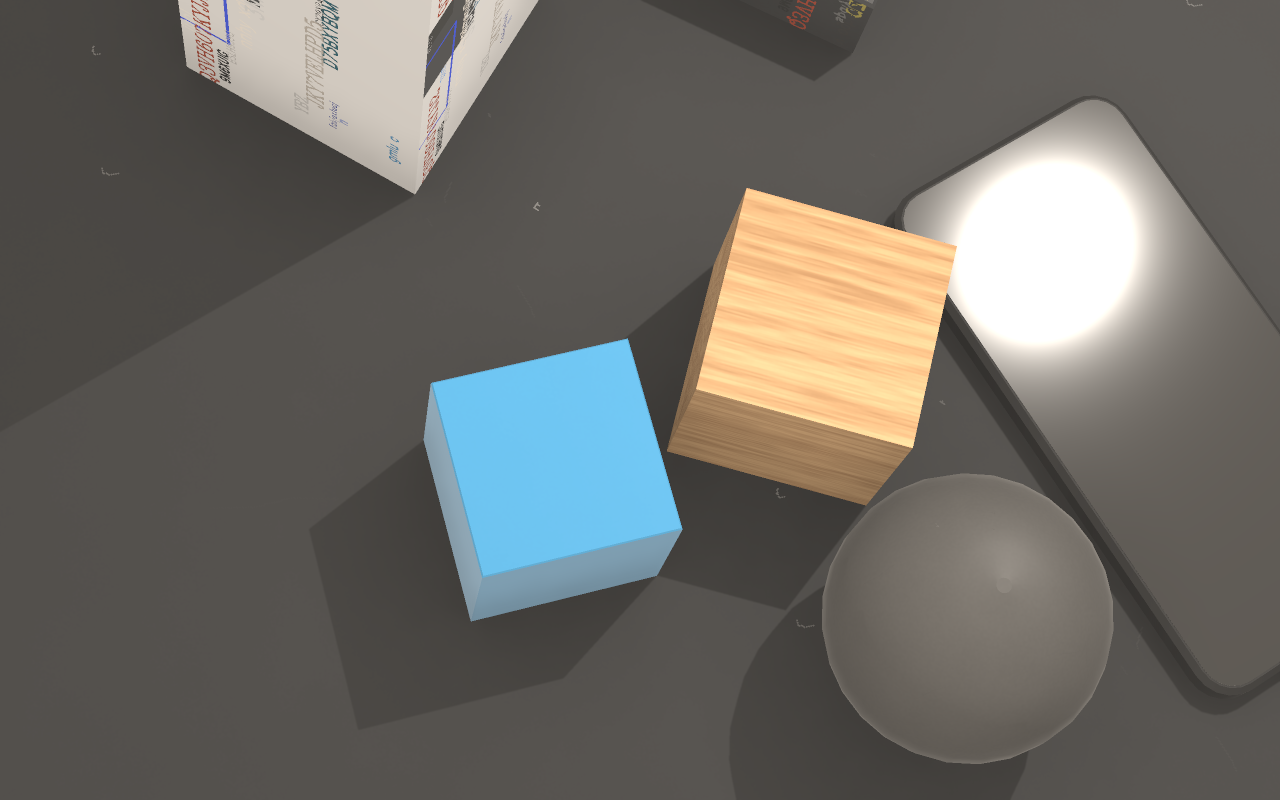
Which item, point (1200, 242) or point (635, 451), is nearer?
point (635, 451)

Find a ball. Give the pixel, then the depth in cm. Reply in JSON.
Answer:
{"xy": [967, 618], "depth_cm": 53.2}

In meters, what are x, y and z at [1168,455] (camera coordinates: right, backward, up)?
(0.132, -0.610, -0.014)

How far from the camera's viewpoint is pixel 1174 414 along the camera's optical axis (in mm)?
613

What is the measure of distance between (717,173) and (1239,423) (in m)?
0.146

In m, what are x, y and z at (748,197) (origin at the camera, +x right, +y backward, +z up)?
(0.025, -0.570, 0.047)

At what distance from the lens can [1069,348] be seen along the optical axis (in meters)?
0.615

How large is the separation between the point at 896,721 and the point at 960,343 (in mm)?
115

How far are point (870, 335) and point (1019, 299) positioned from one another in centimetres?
7.0

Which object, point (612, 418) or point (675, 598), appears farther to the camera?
point (675, 598)

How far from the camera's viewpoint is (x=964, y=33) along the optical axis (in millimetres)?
647

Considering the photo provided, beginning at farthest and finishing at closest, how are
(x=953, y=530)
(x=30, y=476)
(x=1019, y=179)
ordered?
(x=1019, y=179), (x=30, y=476), (x=953, y=530)

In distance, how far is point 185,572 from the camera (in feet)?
1.903

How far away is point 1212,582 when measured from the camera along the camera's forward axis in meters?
0.601

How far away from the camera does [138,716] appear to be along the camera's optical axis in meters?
0.569

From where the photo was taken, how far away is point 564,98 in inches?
24.73

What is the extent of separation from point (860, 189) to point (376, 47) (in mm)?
145

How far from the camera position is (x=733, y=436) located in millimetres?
580
